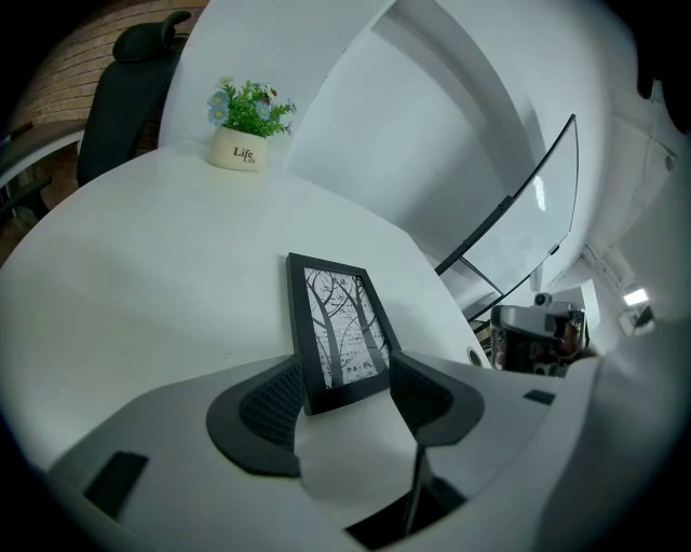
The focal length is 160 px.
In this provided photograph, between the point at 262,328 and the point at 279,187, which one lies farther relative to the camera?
the point at 279,187

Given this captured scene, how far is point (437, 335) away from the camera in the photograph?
247mm

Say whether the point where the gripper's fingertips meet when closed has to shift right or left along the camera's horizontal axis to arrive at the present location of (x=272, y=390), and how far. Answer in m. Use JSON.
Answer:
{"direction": "left", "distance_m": 0.041}

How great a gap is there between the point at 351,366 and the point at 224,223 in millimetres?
209

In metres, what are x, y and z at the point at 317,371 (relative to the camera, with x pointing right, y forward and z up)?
(-0.022, 0.111, -0.073)

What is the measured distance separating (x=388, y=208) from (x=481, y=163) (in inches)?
21.74

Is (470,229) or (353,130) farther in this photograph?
(470,229)

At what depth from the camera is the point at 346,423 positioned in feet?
0.319

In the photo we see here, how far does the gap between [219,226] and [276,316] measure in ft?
0.420

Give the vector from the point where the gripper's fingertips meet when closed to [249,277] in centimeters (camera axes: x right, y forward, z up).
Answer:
(-9.9, 3.1, 5.0)

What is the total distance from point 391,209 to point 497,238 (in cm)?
51.6

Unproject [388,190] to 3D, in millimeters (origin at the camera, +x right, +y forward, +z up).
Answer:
(181, 664, 372)

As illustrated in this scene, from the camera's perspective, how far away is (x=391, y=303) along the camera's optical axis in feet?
0.776

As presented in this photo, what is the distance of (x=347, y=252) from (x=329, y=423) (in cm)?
22.7

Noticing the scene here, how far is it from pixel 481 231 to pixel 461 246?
0.099 meters

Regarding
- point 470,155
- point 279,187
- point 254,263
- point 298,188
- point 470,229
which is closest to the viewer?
point 254,263

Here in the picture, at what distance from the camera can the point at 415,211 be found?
0.763 m

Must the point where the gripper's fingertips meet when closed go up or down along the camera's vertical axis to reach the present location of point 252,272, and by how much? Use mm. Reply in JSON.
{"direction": "up", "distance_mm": 55}

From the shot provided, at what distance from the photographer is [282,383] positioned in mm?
67

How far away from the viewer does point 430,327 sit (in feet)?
0.829

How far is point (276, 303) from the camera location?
139 mm

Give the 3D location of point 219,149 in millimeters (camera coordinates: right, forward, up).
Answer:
(-237, 212, 234)

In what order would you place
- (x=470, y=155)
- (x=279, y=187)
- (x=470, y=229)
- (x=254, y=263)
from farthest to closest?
(x=470, y=229) > (x=470, y=155) > (x=279, y=187) > (x=254, y=263)

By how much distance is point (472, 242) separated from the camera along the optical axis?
0.552 metres

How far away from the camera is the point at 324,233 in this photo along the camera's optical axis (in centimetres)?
27.2

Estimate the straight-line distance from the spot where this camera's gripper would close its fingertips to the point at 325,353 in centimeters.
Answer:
3.4

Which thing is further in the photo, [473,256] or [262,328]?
[473,256]
